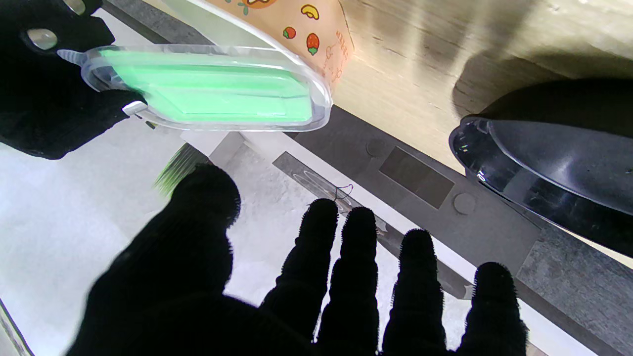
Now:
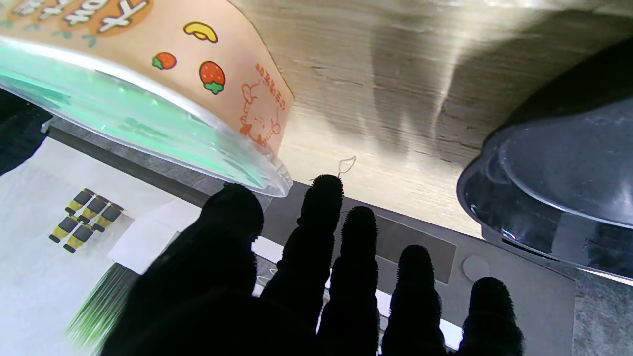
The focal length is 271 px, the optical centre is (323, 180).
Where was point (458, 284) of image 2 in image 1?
[446, 211]
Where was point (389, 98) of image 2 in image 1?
[421, 71]
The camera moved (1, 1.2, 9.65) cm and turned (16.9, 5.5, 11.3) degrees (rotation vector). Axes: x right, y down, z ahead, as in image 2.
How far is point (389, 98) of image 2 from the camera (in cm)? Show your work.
Same point in image 1: (421, 71)
Lens distortion: small
Without the rotation = (421, 71) rotated by (-16.9, -5.5, -11.3) degrees = (373, 145)
Shift in y = 145 − 98 = 47 px
Pixels from centre = 145 − 180 = -35 px
Depth = (focal length × move down − pixels from centre × move ahead) / shift = (271 × 1.2 − (-35) × 9.65) / 47 = (325.2 − (-337.75)) / 47 = 662.95 / 47 = 14.1 cm
